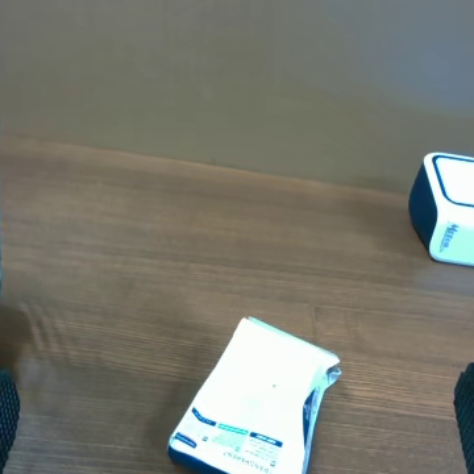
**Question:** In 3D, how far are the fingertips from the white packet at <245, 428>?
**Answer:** 173 mm

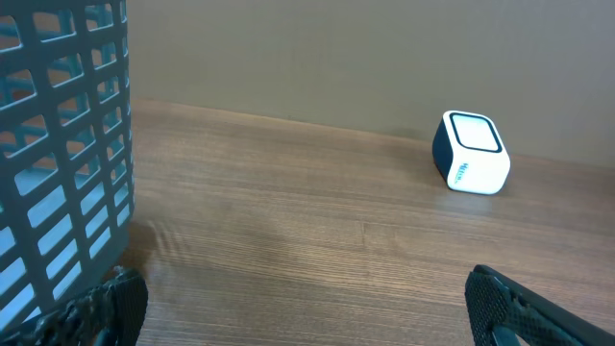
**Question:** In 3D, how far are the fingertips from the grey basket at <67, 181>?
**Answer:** 175 mm

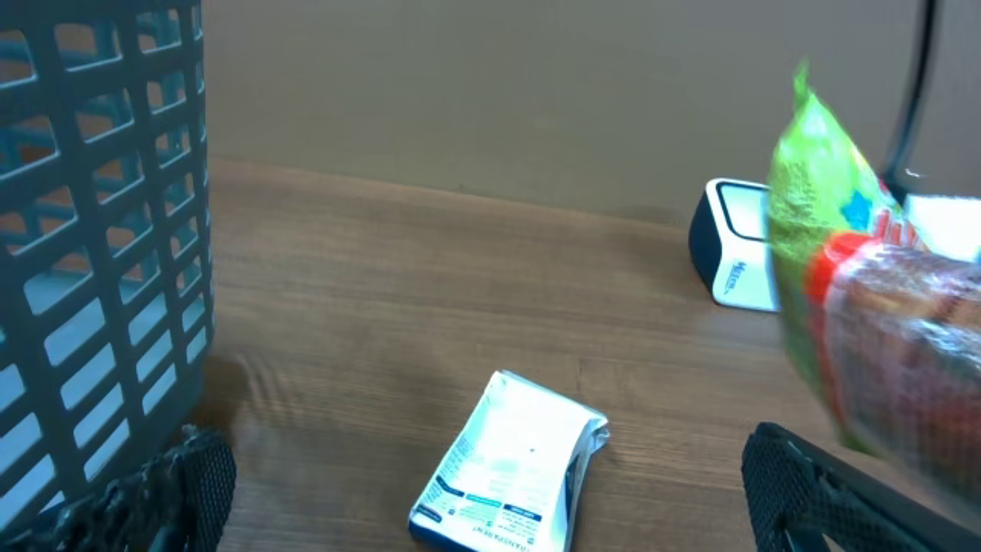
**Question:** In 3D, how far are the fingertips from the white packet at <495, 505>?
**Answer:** 173 mm

